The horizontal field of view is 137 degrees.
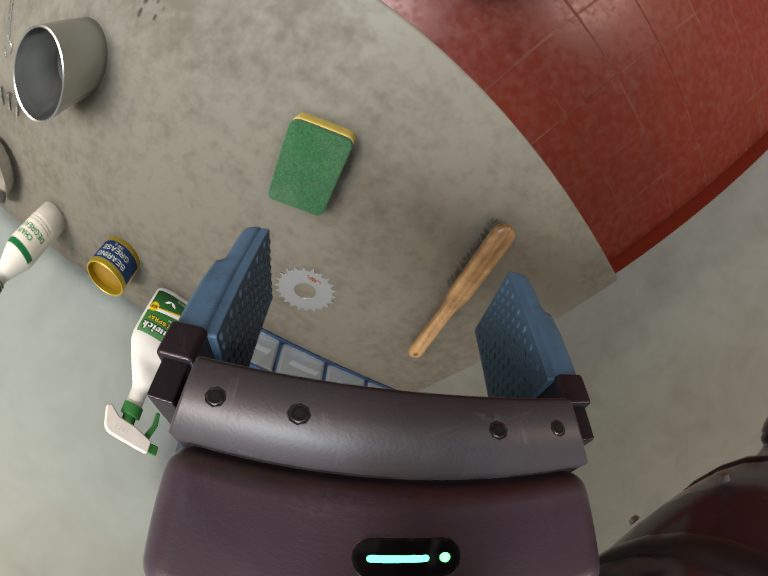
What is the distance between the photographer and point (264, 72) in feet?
0.817

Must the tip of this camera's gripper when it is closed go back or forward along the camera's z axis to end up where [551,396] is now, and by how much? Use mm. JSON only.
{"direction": "back", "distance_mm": 45}

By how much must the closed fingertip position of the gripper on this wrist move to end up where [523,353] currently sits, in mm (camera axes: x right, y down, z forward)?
(48, 24, -29)

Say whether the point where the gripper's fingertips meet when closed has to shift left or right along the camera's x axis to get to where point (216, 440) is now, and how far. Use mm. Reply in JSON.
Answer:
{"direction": "left", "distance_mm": 32}

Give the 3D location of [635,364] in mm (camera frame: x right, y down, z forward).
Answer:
(1173, 357, 1147)

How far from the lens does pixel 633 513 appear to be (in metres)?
0.795

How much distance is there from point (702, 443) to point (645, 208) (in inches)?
45.89

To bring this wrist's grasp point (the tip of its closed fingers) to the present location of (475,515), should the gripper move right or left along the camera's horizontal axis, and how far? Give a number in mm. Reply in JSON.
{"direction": "right", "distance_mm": 17}

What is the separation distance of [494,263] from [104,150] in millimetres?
538

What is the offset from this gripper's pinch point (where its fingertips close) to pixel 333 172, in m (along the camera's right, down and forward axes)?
(-0.050, -0.112, 0.166)

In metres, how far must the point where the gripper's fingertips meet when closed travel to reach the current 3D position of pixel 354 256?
0.289

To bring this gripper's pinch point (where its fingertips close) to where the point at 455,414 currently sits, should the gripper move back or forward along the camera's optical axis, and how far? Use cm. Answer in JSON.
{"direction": "back", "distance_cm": 6.6}

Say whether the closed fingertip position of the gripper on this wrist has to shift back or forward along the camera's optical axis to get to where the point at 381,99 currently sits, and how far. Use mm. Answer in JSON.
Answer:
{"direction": "forward", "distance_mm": 141}

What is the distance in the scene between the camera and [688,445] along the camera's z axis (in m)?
0.759

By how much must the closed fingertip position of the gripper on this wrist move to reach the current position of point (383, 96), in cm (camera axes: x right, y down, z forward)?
(-0.1, -18.2, 13.8)

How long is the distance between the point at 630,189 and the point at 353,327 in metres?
1.515

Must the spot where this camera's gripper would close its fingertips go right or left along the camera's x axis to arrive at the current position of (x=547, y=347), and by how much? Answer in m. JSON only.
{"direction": "right", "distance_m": 0.053}

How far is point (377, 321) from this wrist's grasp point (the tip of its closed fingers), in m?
0.382

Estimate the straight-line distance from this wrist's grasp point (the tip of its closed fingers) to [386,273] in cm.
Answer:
30.4

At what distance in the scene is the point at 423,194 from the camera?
34.7cm
